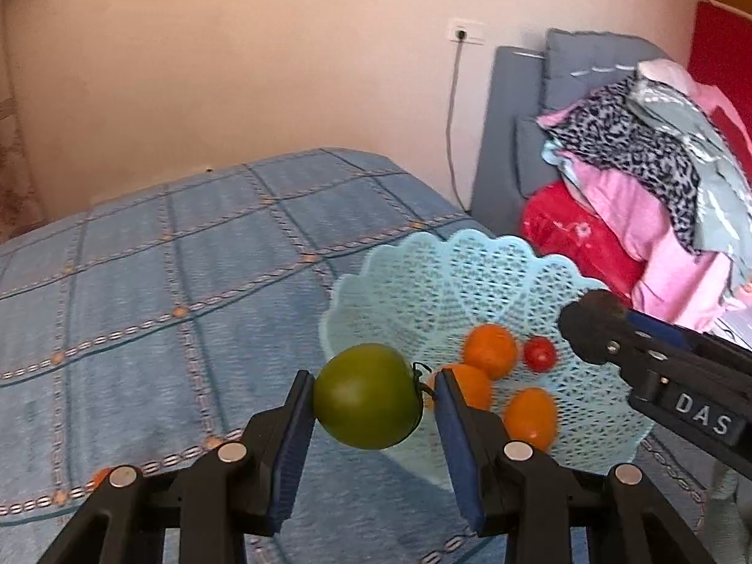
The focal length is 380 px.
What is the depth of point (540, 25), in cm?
126.1
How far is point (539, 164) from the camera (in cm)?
133.6
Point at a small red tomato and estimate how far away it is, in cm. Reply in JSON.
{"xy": [540, 356], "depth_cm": 24.5}
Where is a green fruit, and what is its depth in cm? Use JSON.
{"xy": [366, 392], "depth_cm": 10.4}
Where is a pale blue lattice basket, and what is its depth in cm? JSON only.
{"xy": [417, 297], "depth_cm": 28.8}
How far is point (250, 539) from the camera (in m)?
0.167
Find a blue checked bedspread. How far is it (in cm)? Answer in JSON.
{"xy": [127, 331], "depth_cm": 26.9}
